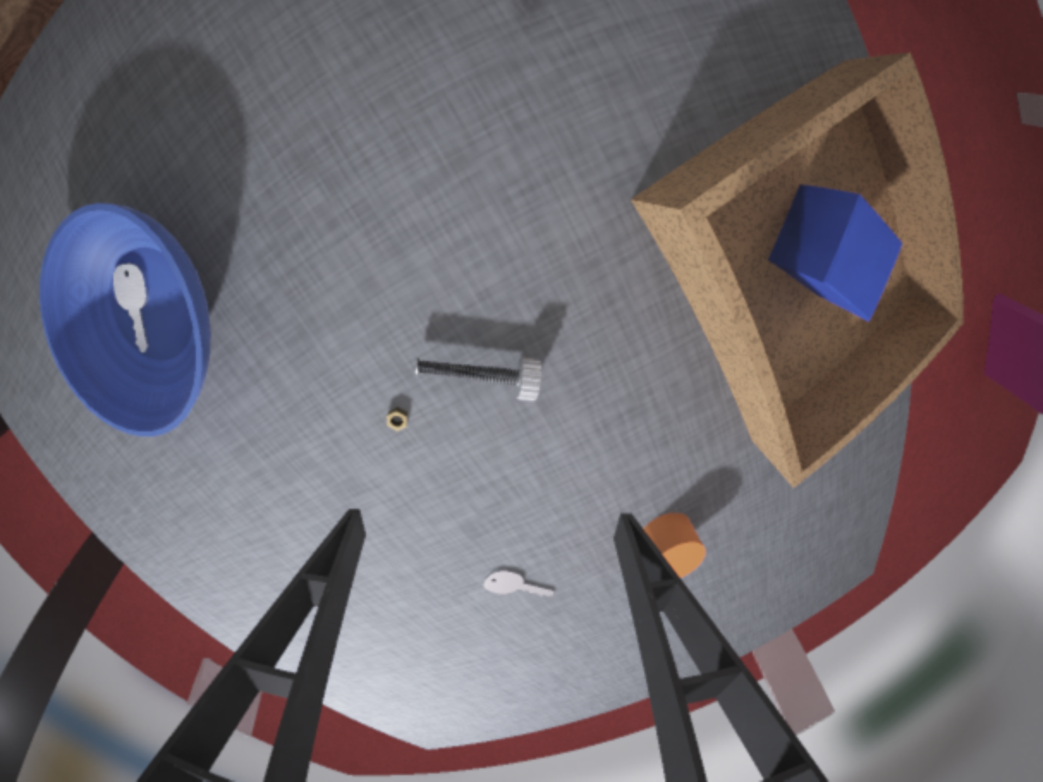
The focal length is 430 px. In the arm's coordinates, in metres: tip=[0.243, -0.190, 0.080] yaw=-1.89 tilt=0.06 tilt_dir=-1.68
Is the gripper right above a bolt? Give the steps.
Bolt: at (519, 377)
Spot straight below the gripper: (480, 389)
Offset right in the picture ~ 0.017 m
Offset up in the picture ~ 0.012 m
Picture right, in the arm's axes = (cos(yaw), sin(yaw)) = (cos(-1.89), sin(-1.89)) = (-0.314, -0.949)
Picture up, in the arm's axes = (-sin(yaw), cos(yaw)) = (0.949, -0.314)
Move = offset right * picture right + offset up * picture up = 0.017 * (-0.314, -0.949) + 0.012 * (0.949, -0.314) = (0.006, -0.020) m
Goal = tip + move = (0.243, -0.190) + (0.006, -0.020) = (0.249, -0.210) m
Length of the move = sqrt(0.006**2 + (-0.020)**2) = 0.021 m
Lined up (within 0.02 m)? 0.021 >= 0.02, so no
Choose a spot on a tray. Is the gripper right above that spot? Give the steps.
Tray: at (792, 322)
Spot straight below the gripper: (480, 389)
Offset right in the picture ~ 0.170 m
Offset up in the picture ~ 0.038 m
Picture right, in the arm's axes = (cos(yaw), sin(yaw)) = (cos(-1.89), sin(-1.89)) = (-0.314, -0.949)
Picture up, in the arm's axes = (-sin(yaw), cos(yaw)) = (0.949, -0.314)
Move = offset right * picture right + offset up * picture up = 0.170 * (-0.314, -0.949) + 0.038 * (0.949, -0.314) = (-0.017, -0.173) m
Goal = tip + move = (0.243, -0.190) + (-0.017, -0.173) = (0.226, -0.363) m
Length of the move = sqrt((-0.017)**2 + (-0.173)**2) = 0.174 m
Lined up (within 0.02 m)? 0.174 >= 0.02, so no
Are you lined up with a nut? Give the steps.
Nut: at (397, 423)
Spot straight below the gripper: (480, 389)
Offset right in the picture ~ -0.041 m
Offset up in the picture ~ -0.018 m
Picture right, in the arm's axes = (cos(yaw), sin(yaw)) = (cos(-1.89), sin(-1.89)) = (-0.314, -0.949)
Picture up, in the arm's axes = (-sin(yaw), cos(yaw)) = (0.949, -0.314)
Move = offset right * picture right + offset up * picture up = -0.041 * (-0.314, -0.949) + (-0.018) * (0.949, -0.314) = (-0.004, 0.045) m
Goal = tip + move = (0.243, -0.190) + (-0.004, 0.045) = (0.239, -0.145) m
Length of the move = sqrt((-0.004)**2 + 0.045**2) = 0.045 m
Lined up (within 0.02 m)? 0.045 >= 0.02, so no
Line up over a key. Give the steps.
Key: at (512, 583)
Spot straight below the gripper: (480, 389)
Offset right in the picture ~ 0.022 m
Offset up in the picture ~ -0.149 m
Picture right, in the arm's axes = (cos(yaw), sin(yaw)) = (cos(-1.89), sin(-1.89)) = (-0.314, -0.949)
Picture up, in the arm's axes = (-sin(yaw), cos(yaw)) = (0.949, -0.314)
Move = offset right * picture right + offset up * picture up = 0.022 * (-0.314, -0.949) + (-0.149) * (0.949, -0.314) = (-0.148, 0.026) m
Goal = tip + move = (0.243, -0.190) + (-0.148, 0.026) = (0.095, -0.164) m
Length of the move = sqrt((-0.148)**2 + 0.026**2) = 0.150 m
Lined up before moving (within 0.02 m)? 0.150 >= 0.02, so no
